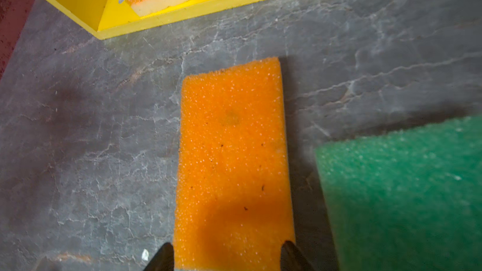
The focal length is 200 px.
Q1. Measure the sideways offset of the green sponge at column 417, row 208 from the jaws.
A1. 8.1 cm right

Q2. Camera frame question: should the TCP go up or down to point at the green sponge at column 417, row 208?
A2. Up

